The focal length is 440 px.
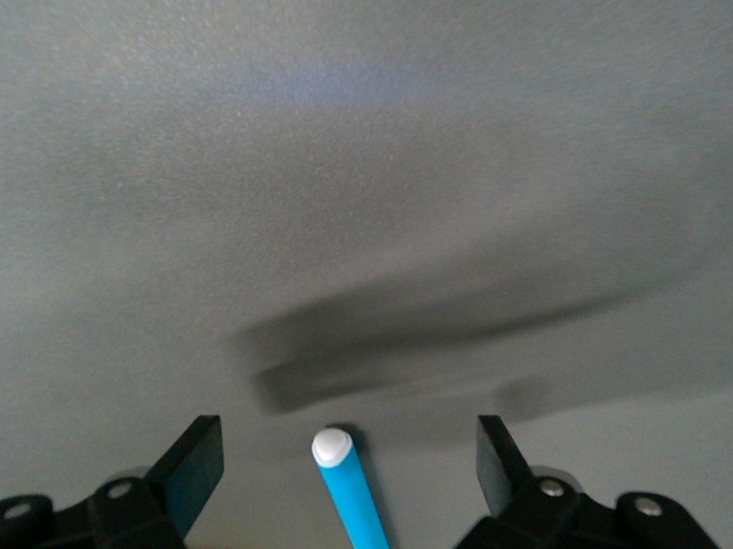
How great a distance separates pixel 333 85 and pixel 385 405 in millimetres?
110

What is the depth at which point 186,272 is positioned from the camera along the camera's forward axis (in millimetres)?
134

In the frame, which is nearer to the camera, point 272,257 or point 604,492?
point 272,257

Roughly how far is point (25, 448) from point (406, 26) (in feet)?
0.714

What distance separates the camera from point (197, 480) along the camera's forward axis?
13.1cm

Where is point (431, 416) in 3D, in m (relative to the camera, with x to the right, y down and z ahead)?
(0.023, 0.052, 0.164)

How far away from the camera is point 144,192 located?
0.120m

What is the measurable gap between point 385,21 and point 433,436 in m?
0.140

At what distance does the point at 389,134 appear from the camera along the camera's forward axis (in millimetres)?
110

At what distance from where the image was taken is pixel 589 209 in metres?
0.118

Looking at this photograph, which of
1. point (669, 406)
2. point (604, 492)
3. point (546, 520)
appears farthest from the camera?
point (604, 492)

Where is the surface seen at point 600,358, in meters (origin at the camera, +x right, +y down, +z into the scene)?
(0.077, 0.027, 0.146)

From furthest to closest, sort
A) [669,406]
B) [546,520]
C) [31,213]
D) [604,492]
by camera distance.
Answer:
[604,492] → [669,406] → [31,213] → [546,520]

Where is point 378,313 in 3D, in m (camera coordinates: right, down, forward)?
(0.003, 0.012, 0.140)

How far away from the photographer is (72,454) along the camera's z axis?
186 millimetres

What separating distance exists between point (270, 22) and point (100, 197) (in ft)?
0.222

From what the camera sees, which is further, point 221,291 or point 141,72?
point 221,291

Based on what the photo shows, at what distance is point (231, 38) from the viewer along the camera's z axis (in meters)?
0.100

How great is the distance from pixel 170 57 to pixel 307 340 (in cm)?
8.9

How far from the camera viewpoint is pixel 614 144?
0.109 metres

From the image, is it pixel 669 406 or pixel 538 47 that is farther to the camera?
pixel 669 406

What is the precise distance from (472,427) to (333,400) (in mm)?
53

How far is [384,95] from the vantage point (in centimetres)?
10.5
